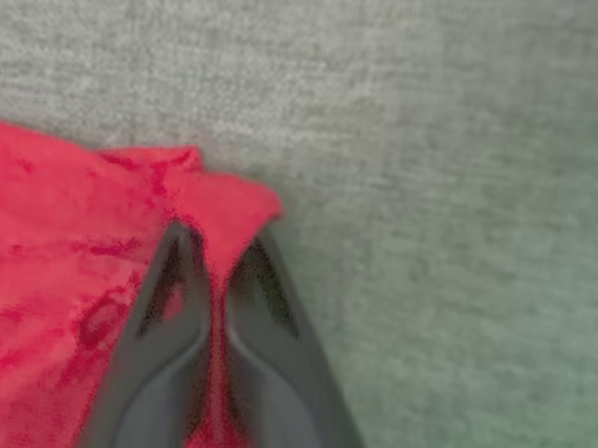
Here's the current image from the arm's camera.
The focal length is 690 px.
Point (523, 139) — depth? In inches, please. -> About 3.4 in
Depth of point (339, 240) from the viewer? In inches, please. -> About 3.5 in
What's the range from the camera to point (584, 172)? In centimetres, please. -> About 8.7 cm
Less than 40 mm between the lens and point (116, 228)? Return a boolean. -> False
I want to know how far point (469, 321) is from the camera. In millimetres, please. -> About 89 mm
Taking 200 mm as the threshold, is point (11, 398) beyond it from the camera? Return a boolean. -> False
